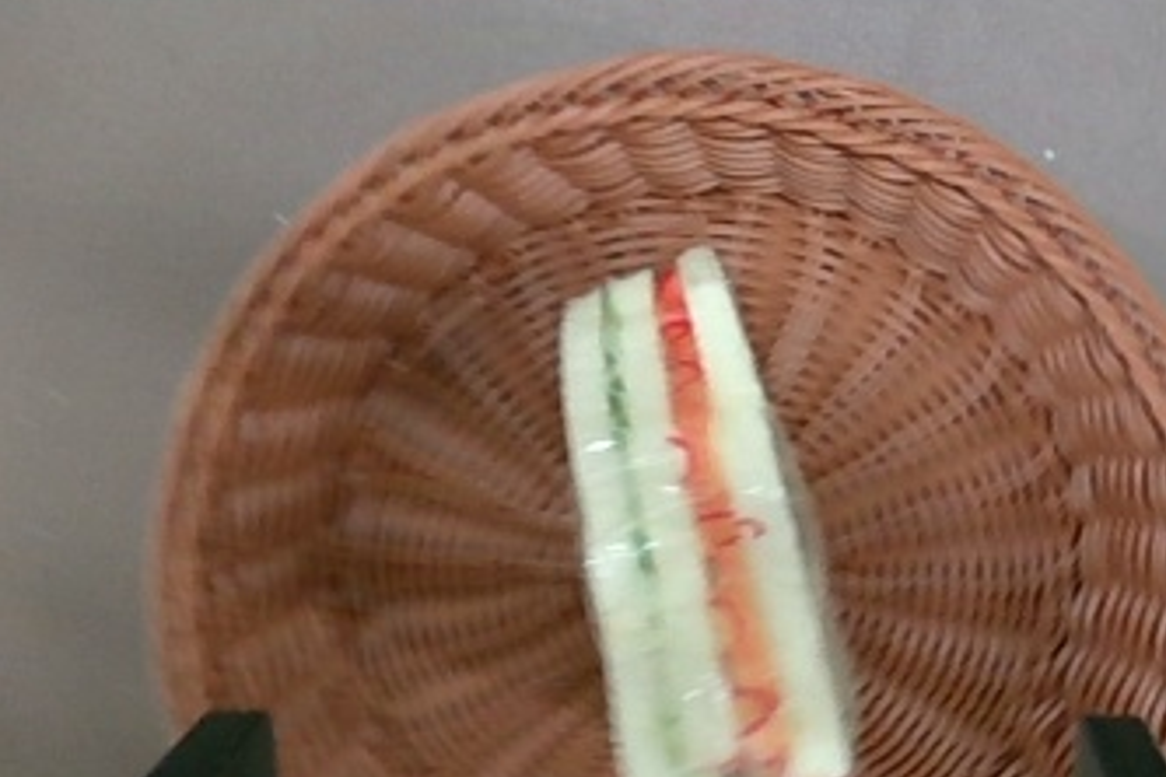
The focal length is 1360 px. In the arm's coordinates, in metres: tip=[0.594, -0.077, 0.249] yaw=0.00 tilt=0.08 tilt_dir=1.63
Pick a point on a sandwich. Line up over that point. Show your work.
Sandwich: pixel (698, 558)
Spot straight below the gripper: (736, 458)
Offset right in the picture ~ -0.008 m
Offset up in the picture ~ -0.021 m
Picture right, in the arm's axes = (cos(yaw), sin(yaw)) = (cos(0.00), sin(0.00)) = (1.000, 0.000)
Picture up, in the arm's axes = (-sin(yaw), cos(yaw)) = (0.000, 1.000)
Move = offset right * picture right + offset up * picture up = -0.008 * (1.000, 0.000) + (-0.021) * (0.000, 1.000) = (-0.008, -0.021) m
Goal = tip + move = (0.594, -0.077) + (-0.008, -0.021) = (0.586, -0.098) m
Length of the move = sqrt((-0.008)**2 + (-0.021)**2) = 0.022 m
Lined up before the move (within 0.02 m)? 0.022 >= 0.02, so no
